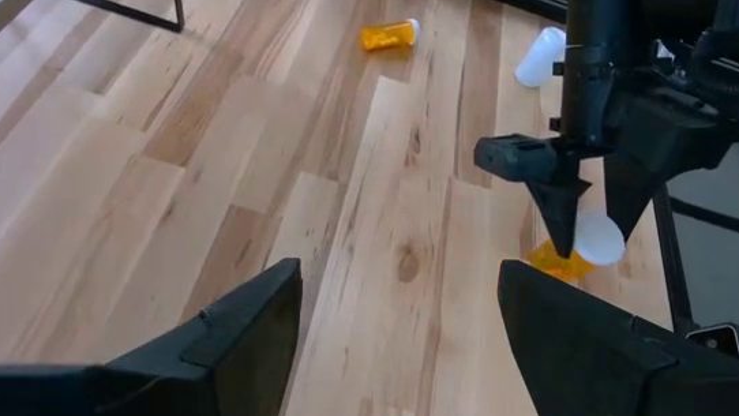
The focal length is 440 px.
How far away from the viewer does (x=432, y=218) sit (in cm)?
39.4

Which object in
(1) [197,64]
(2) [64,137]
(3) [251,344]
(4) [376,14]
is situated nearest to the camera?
(3) [251,344]

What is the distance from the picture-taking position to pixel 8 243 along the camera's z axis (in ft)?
0.997

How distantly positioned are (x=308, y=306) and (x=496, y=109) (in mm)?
300

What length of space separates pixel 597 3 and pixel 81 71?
418 mm

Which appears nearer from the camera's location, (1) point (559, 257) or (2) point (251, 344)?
(2) point (251, 344)

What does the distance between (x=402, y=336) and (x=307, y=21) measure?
0.348m

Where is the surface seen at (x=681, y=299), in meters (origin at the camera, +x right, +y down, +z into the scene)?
(0.295, 0.087, 0.415)

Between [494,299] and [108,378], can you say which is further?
[494,299]

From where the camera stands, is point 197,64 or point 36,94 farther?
point 197,64

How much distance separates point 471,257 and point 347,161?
0.456 feet

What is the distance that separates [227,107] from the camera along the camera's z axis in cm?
40.2

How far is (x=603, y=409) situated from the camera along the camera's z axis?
0.224 feet

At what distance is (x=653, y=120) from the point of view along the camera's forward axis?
28.6cm

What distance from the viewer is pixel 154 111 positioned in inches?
15.06

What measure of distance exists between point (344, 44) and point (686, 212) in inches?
67.04

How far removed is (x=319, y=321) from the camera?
1.077ft

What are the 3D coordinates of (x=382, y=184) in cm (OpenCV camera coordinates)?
(1.2, -2.1, 40.0)

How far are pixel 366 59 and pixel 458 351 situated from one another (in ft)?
1.016

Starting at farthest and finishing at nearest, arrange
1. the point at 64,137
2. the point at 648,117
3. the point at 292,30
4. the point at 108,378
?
the point at 292,30 → the point at 64,137 → the point at 648,117 → the point at 108,378

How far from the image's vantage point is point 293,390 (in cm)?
30.2

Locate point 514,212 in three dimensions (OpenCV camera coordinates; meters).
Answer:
(0.138, 0.004, 0.420)

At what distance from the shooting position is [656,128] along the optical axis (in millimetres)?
285
